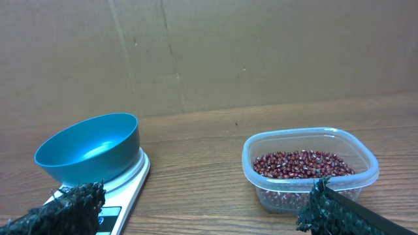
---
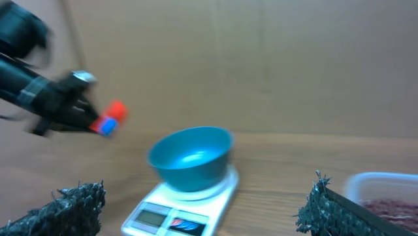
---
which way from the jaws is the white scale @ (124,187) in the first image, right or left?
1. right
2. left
2
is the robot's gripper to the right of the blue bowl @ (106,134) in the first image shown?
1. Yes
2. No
1
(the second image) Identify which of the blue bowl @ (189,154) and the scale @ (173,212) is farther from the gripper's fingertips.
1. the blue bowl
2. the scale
1
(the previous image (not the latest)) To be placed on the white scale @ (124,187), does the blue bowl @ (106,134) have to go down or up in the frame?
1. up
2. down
2
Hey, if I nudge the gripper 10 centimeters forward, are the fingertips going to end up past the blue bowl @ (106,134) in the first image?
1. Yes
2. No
2
